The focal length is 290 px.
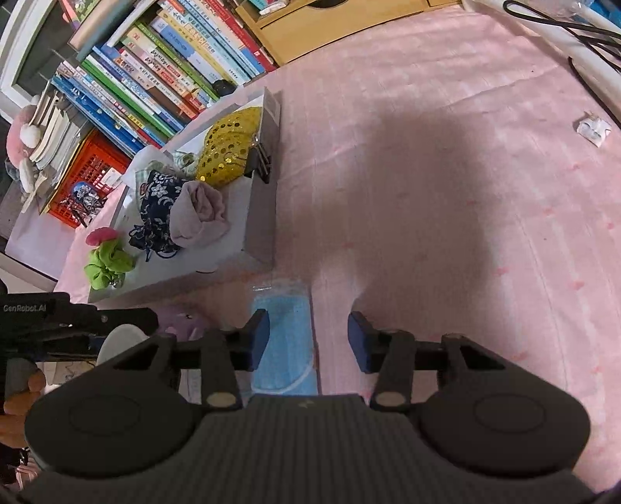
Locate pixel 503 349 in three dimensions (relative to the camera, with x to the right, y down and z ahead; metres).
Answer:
(0.099, 0.051, 0.119)

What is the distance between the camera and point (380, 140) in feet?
0.710

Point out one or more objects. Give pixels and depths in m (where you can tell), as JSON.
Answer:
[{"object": "bagged blue face mask", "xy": [285, 342], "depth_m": 0.177}, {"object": "crumpled white scrap", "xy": [592, 128]}]

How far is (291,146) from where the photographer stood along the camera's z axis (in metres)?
0.268

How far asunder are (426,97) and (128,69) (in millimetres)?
486

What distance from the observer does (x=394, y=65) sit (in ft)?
0.824

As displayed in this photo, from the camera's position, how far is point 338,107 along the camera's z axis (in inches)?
10.33

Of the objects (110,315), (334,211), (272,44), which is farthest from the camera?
(272,44)

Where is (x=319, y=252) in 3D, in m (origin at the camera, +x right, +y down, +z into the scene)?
(0.006, 0.000, 0.201)

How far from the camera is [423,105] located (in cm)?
20.9

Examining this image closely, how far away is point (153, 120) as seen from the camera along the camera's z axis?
467mm

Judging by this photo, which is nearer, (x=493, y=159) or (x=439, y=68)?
(x=493, y=159)

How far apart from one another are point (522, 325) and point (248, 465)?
0.474 ft

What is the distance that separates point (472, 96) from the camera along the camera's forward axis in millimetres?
187

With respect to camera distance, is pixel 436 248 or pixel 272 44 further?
pixel 272 44

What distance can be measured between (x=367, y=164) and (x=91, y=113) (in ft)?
1.747

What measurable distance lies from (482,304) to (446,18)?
0.356 metres

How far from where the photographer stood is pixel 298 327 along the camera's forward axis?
17.9 cm
